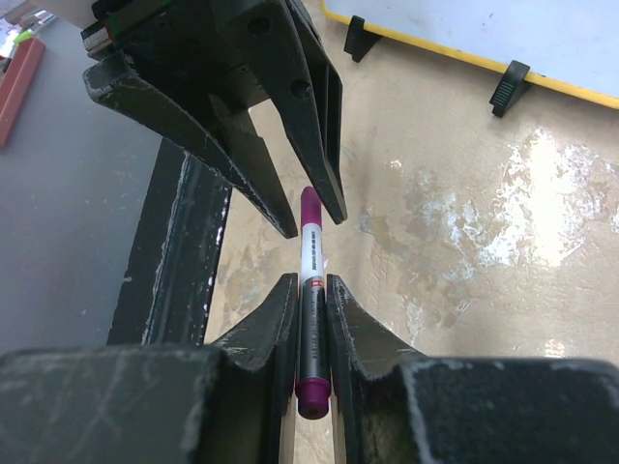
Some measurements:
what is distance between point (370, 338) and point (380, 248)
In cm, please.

Roughly 21.5 cm in a straight line.

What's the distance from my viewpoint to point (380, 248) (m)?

Close to 0.295 m.

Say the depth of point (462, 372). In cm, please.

Maybe 3.2 cm.

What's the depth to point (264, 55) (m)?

That's 0.134 m.

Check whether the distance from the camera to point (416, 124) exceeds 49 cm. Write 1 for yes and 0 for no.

0

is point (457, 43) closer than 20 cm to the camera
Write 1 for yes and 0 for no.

0

